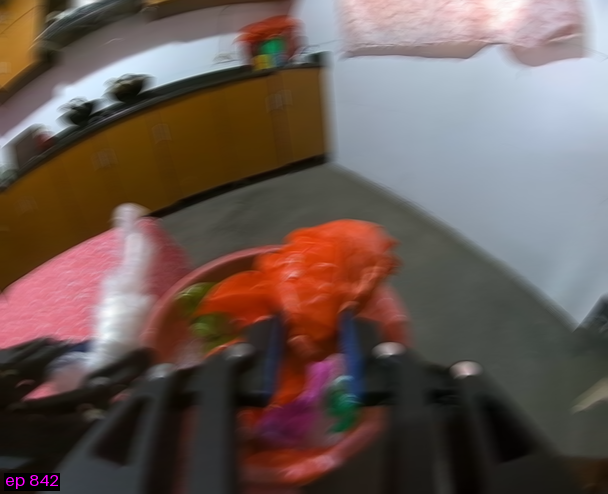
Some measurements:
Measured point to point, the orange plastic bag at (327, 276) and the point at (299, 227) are 120cm apart.
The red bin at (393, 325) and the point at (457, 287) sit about 80cm from each other.
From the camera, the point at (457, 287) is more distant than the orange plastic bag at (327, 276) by 74cm.
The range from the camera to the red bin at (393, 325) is 23cm.
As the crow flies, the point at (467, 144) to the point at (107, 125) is 189cm.
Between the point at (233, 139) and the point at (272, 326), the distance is 166cm.
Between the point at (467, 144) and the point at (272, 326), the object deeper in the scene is the point at (467, 144).
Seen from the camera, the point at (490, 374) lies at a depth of 55cm.
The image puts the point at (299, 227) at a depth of 130cm.
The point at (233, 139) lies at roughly 152cm from the camera.
